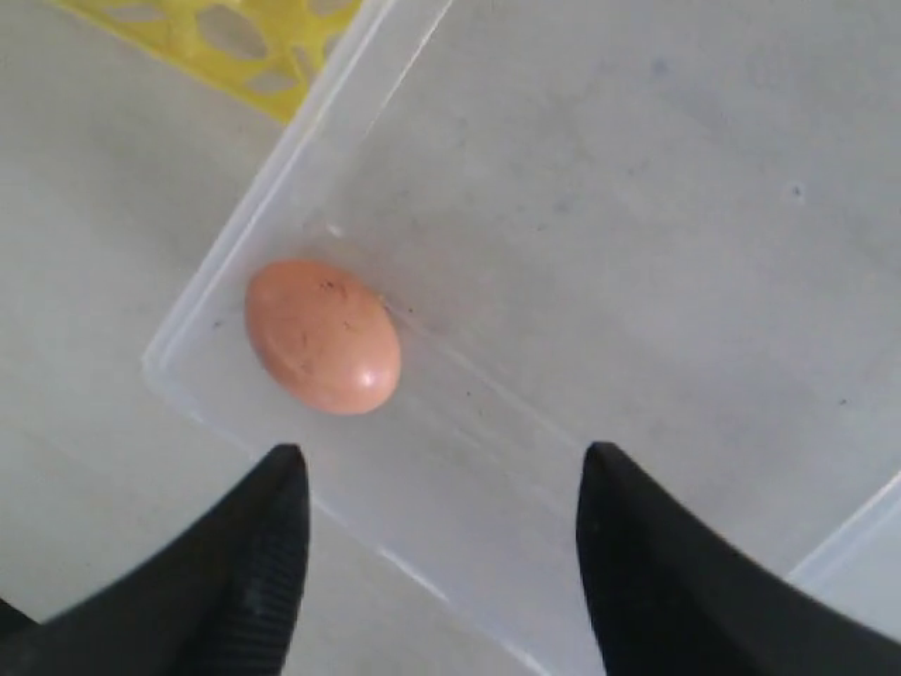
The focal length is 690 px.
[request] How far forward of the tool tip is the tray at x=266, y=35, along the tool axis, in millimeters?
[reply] 155 mm.
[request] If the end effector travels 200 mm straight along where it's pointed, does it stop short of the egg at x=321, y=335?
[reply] Nope.
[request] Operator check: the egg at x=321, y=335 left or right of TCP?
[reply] Left.
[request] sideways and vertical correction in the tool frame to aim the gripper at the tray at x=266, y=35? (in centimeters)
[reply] Left by 6.0 cm; up by 7.6 cm.
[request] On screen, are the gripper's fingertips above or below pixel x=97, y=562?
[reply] Above.
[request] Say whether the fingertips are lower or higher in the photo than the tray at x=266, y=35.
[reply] Lower.
